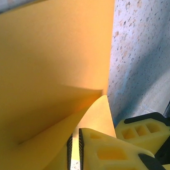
jaw tip to the thin orange-yellow creased paper sheet at (23, 80) distance - 52 millimetres.
